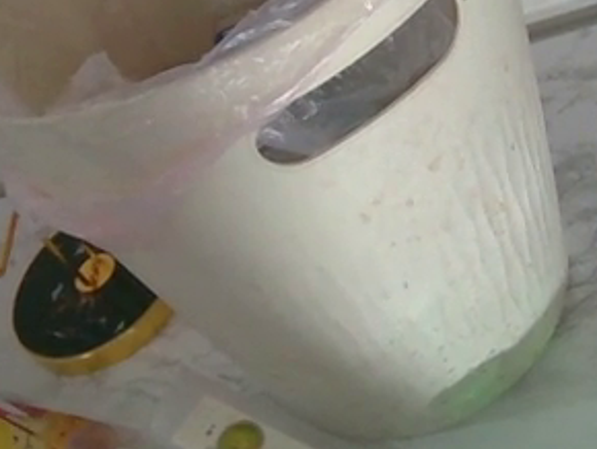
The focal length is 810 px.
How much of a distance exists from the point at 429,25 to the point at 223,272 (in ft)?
0.432

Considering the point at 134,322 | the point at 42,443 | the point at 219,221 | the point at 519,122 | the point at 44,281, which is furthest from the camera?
the point at 44,281

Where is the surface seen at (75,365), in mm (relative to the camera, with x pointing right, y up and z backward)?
(-163, -102, -606)

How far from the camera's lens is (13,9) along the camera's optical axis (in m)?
0.408

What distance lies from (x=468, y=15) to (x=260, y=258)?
124 millimetres

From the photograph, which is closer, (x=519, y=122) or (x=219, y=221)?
(x=219, y=221)

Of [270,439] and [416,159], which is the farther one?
[270,439]

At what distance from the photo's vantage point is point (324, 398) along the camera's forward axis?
0.442 m

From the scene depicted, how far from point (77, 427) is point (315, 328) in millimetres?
220

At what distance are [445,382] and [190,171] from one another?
0.220 meters

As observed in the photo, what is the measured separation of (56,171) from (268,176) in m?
0.078

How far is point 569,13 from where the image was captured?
639mm

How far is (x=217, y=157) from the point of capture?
274mm

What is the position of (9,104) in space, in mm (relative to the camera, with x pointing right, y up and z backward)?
(-104, 43, -290)

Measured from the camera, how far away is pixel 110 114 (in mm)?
259

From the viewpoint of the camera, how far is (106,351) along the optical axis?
1.961 feet

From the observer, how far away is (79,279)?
64.9 cm

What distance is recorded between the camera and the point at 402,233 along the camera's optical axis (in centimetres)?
33.7

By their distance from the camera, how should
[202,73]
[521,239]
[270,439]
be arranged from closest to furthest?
[202,73]
[521,239]
[270,439]

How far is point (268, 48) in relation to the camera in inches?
9.65

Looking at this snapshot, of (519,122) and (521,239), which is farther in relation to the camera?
(521,239)

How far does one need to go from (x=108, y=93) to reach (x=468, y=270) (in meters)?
0.193

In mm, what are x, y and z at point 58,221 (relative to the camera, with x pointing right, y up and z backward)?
(-95, 2, -324)
